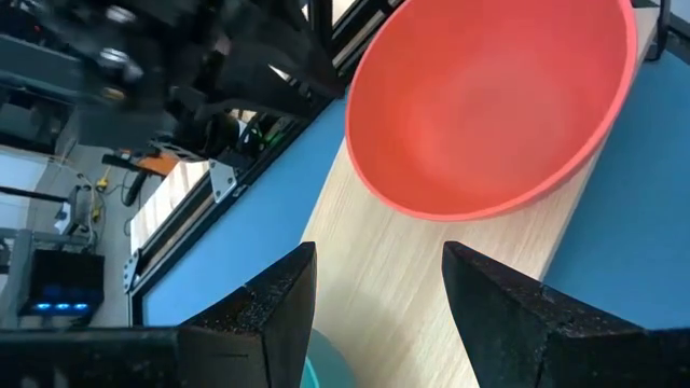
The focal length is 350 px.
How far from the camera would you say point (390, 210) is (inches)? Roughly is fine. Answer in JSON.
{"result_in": 11}

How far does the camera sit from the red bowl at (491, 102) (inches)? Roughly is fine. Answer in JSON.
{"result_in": 9}

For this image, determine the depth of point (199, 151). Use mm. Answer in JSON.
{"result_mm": 402}

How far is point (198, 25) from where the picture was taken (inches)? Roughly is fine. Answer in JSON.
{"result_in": 7}

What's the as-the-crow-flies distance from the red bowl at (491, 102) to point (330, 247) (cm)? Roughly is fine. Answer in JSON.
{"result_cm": 17}

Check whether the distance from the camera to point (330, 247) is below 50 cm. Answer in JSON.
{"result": true}

